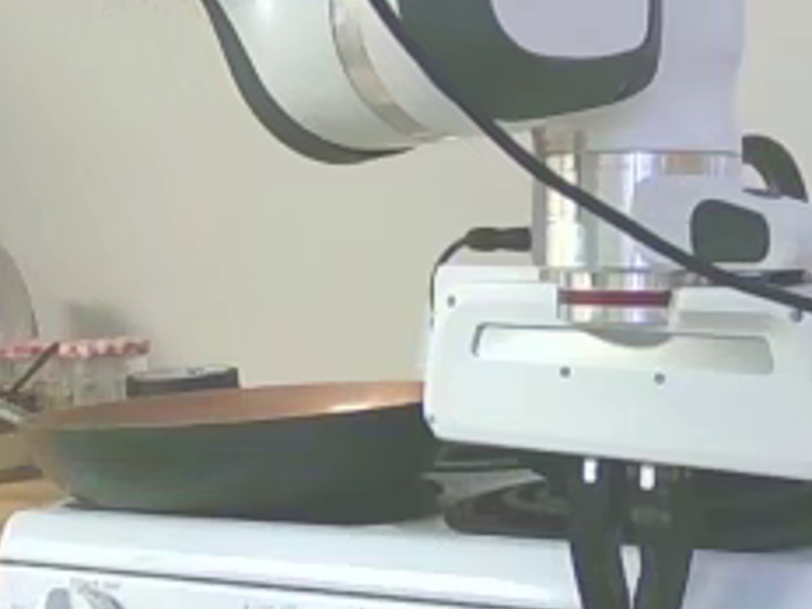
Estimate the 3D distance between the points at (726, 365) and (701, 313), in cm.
2.3
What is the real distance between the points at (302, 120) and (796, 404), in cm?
22.5
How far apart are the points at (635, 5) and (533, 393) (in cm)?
17.3
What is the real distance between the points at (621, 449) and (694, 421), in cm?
3.7
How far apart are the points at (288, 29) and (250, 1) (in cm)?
2.9
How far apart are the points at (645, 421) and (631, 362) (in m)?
0.025
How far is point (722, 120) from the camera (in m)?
0.542
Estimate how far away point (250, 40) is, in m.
0.557
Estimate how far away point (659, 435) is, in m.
0.559
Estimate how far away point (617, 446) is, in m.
0.572
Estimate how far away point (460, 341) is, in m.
0.616
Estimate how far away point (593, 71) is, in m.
0.485
